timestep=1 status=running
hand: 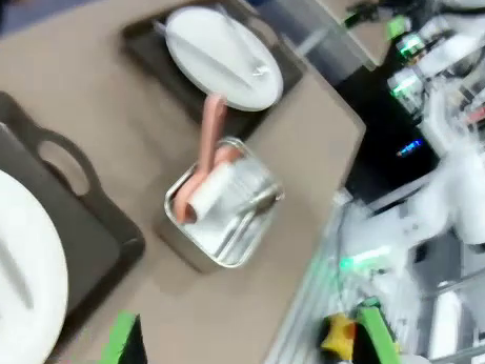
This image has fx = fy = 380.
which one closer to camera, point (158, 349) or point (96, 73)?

point (158, 349)

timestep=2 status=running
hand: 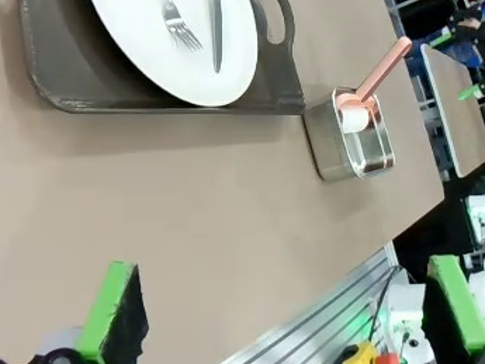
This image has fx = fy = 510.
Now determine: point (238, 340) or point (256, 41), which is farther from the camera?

point (256, 41)

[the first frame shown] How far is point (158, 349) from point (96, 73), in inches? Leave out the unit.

15.9

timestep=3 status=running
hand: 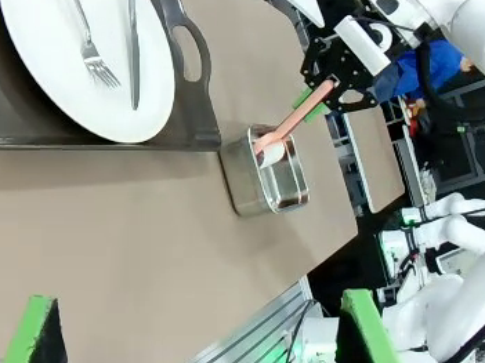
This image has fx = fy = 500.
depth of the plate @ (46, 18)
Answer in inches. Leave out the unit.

16.5

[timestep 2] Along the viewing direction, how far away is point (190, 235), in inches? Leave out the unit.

17.7

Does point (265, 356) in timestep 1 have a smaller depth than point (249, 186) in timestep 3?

Yes.

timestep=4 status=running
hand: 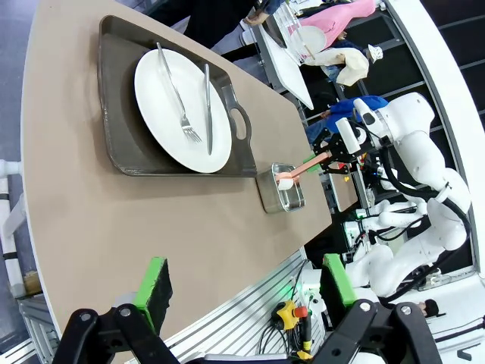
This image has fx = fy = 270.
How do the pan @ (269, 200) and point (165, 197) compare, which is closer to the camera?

point (165, 197)

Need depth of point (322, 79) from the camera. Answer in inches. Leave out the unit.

167.8

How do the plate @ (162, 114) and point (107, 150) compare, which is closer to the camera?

point (107, 150)

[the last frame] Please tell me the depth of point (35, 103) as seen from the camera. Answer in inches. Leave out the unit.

10.0

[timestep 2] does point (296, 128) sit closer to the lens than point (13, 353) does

No.

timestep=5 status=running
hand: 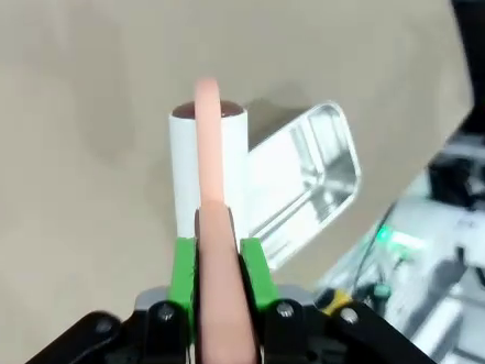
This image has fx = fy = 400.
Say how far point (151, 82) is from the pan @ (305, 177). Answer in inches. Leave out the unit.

9.1

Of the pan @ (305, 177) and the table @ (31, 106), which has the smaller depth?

table

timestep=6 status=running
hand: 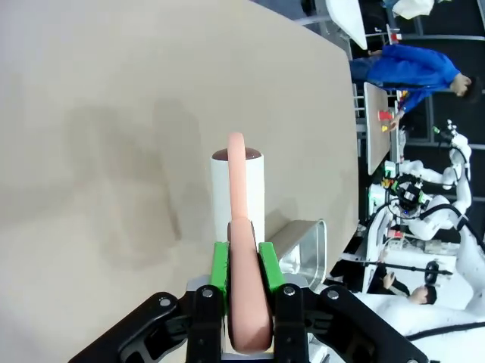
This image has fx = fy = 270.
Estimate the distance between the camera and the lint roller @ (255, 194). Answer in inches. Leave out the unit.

8.4

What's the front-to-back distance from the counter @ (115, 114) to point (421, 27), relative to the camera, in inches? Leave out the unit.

111.0

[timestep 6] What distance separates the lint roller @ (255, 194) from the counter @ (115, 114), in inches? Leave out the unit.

5.2

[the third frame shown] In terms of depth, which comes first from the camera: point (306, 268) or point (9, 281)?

point (9, 281)

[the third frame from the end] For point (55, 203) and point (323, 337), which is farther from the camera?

point (323, 337)

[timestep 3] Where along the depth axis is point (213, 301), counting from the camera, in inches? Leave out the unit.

22.5

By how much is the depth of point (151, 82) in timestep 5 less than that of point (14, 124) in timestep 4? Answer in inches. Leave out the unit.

23.5

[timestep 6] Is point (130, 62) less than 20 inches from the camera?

Yes.

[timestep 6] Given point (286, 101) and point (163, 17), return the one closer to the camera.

point (163, 17)

